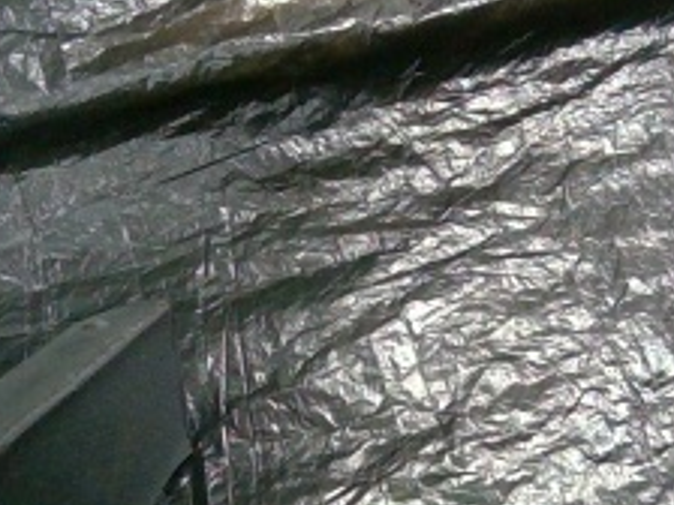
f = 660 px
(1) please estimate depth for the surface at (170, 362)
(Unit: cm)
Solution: 8.1 cm.
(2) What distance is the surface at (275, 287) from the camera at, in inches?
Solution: 4.4 in.
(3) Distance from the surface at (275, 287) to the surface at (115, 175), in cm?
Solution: 3.0 cm.
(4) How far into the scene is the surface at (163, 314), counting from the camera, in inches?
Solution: 3.2 in.
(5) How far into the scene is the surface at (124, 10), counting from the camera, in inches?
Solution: 5.6 in.
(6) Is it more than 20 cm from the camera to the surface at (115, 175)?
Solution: No.
